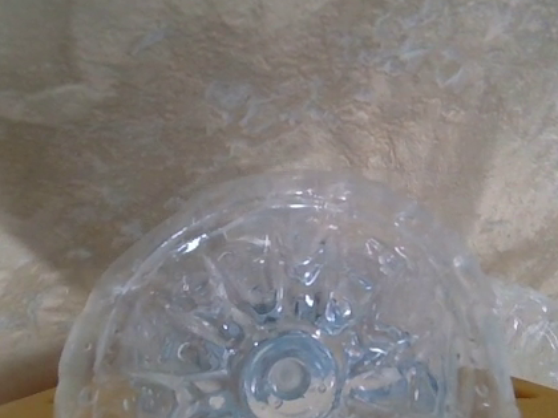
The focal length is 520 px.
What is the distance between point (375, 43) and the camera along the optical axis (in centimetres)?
8.1

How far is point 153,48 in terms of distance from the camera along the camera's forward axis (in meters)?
0.067

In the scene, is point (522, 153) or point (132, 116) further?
point (522, 153)

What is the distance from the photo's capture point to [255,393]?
6.8 centimetres

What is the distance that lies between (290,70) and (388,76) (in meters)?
0.020

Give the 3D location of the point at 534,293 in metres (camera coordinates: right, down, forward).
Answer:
(0.122, 0.040, 0.244)

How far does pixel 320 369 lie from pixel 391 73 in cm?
5.0

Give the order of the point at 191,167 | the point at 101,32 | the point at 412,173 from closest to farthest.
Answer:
1. the point at 101,32
2. the point at 191,167
3. the point at 412,173

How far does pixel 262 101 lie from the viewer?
0.269 feet

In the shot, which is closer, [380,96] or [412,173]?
[380,96]

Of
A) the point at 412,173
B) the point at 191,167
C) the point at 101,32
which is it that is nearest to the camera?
the point at 101,32

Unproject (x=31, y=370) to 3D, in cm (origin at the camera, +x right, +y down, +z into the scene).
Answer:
(-5.7, 3.7, 11.9)

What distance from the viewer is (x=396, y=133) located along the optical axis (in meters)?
0.102

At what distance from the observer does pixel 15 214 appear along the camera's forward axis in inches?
3.16

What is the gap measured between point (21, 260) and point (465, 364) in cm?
7.3

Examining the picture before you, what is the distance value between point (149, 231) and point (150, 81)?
3.4cm

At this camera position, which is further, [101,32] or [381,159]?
[381,159]

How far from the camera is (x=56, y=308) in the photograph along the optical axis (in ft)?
0.341

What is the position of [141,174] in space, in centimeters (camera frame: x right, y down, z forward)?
(-2.2, -0.6, 8.4)

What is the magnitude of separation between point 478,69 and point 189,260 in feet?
0.211

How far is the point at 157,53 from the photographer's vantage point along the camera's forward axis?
68mm

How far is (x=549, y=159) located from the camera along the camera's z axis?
0.453ft
